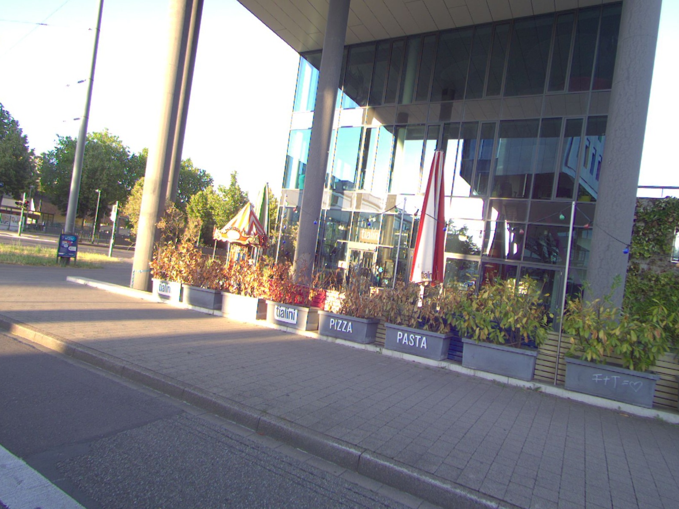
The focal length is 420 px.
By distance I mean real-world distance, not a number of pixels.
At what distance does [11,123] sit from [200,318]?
66194 mm

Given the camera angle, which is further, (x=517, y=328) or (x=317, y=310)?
(x=317, y=310)

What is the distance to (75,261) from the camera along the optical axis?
56.1ft

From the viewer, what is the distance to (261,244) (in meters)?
11.6

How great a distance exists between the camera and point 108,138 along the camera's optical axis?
70.0 metres

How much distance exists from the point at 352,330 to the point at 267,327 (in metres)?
1.92

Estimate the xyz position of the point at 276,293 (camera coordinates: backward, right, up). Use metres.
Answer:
(-8.18, -1.24, -0.74)

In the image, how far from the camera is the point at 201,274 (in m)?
9.31

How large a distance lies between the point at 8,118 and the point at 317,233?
64.4 meters

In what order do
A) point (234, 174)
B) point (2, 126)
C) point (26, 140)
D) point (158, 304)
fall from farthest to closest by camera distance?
point (2, 126) → point (26, 140) → point (234, 174) → point (158, 304)

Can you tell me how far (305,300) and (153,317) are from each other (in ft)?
9.44

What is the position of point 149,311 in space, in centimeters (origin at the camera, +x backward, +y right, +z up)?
(-837, -378, -111)

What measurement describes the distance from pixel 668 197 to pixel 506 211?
7355 millimetres

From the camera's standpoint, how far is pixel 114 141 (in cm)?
6998

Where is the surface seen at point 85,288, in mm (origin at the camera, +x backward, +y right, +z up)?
(-11017, -6622, -853)

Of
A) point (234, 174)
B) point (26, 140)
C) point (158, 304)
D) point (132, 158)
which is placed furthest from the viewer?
point (132, 158)

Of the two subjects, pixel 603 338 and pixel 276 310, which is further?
pixel 276 310

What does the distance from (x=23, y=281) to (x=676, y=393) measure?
44.9 feet

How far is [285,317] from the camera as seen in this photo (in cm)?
791

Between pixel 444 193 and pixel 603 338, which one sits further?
pixel 444 193

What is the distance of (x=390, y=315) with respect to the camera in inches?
277

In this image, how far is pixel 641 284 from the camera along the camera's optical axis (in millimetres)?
16299

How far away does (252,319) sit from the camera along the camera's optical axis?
27.5 feet
